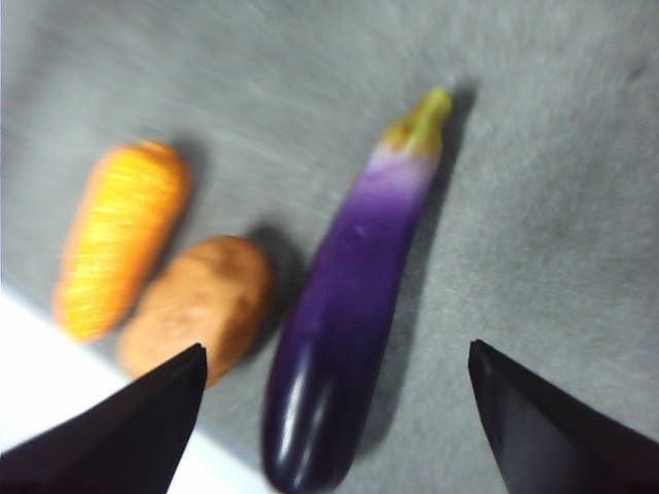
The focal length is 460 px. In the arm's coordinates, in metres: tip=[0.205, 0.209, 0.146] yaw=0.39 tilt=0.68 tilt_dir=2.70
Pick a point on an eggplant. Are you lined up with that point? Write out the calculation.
Eggplant: pixel (325, 365)
Where the gripper would land if it went straight down: (453, 331)
Offset right in the picture ~ -0.039 m
Offset up in the picture ~ -0.012 m
Picture right, in the arm's axes = (cos(yaw), sin(yaw)) = (cos(0.39), sin(0.39)) = (0.925, 0.380)
Picture up, in the arm's axes = (-sin(yaw), cos(yaw)) = (-0.380, 0.925)
Move = offset right * picture right + offset up * picture up = -0.039 * (0.925, 0.380) + (-0.012) * (-0.380, 0.925) = (-0.032, -0.026) m
Target = tip + move = (0.205, 0.209) + (-0.032, -0.026) = (0.173, 0.183) m
Distance to move = sqrt((-0.032)**2 + (-0.026)**2) = 0.041 m
Lined up (within 0.02 m)? 0.041 >= 0.02, so no
